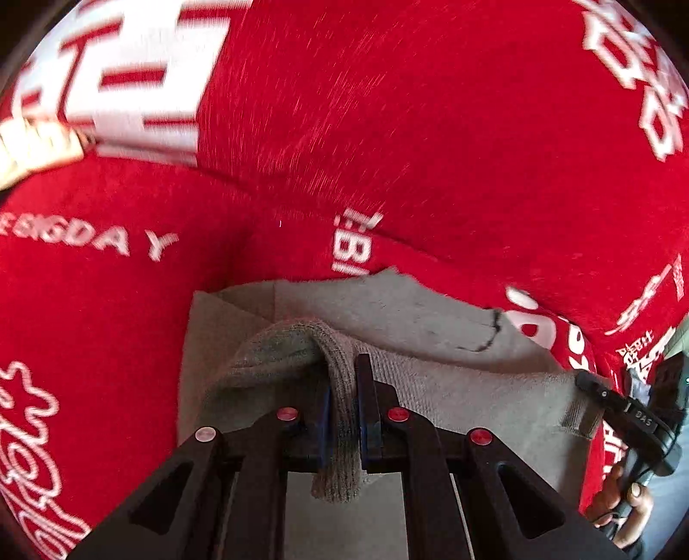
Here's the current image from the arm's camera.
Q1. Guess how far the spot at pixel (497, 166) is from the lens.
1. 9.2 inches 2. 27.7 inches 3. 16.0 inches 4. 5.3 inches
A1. 4. 5.3 inches

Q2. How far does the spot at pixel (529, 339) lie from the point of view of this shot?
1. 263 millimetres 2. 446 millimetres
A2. 1. 263 millimetres

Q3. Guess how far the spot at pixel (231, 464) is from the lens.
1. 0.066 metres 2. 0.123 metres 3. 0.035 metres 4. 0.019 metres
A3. 1. 0.066 metres

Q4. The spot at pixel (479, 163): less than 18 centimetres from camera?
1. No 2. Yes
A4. 2. Yes

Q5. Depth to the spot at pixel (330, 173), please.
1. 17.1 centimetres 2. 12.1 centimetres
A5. 1. 17.1 centimetres

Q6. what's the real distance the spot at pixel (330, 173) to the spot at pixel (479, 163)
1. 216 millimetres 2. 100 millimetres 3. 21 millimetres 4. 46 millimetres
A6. 2. 100 millimetres

